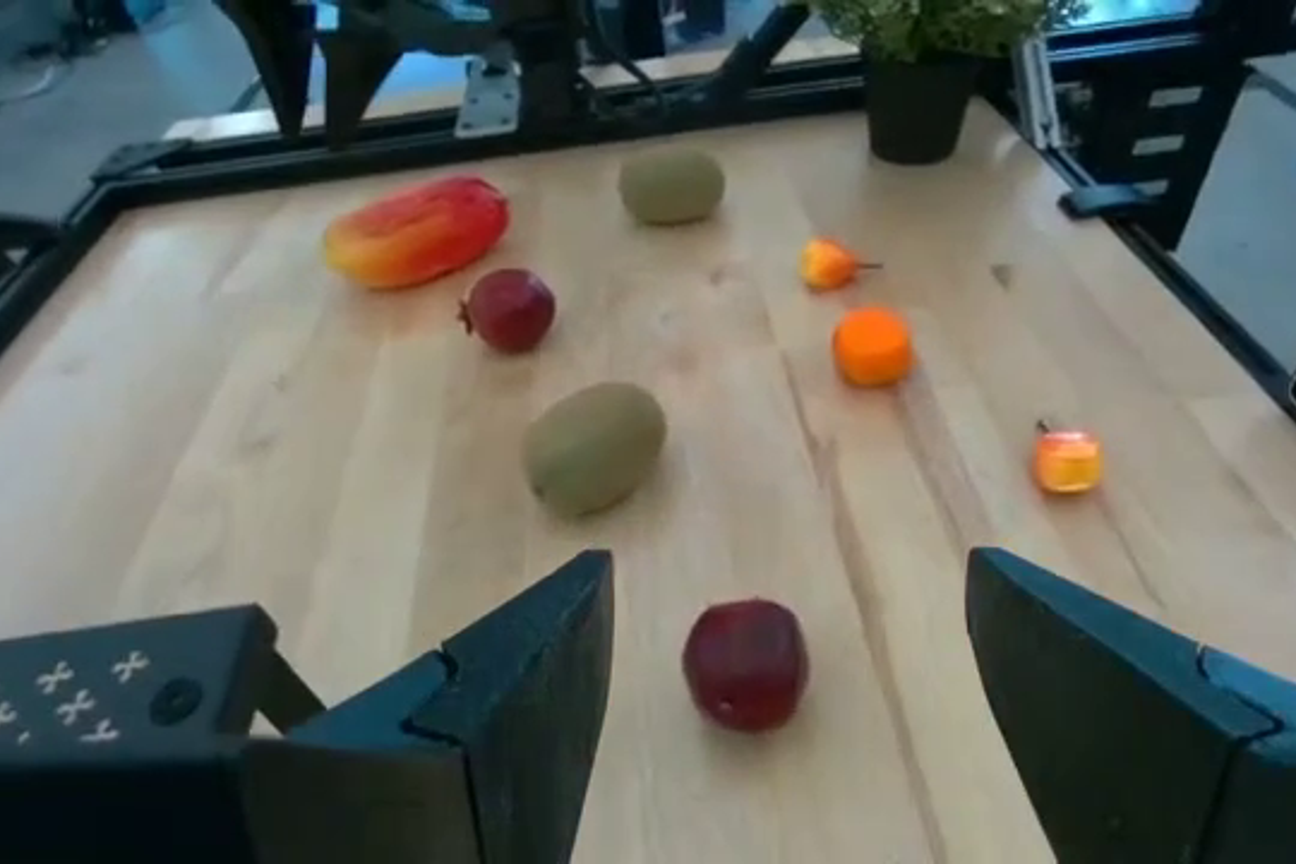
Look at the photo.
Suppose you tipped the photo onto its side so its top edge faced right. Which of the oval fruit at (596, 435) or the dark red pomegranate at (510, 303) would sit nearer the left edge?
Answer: the oval fruit
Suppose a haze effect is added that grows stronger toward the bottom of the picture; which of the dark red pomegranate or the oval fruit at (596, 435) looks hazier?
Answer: the oval fruit
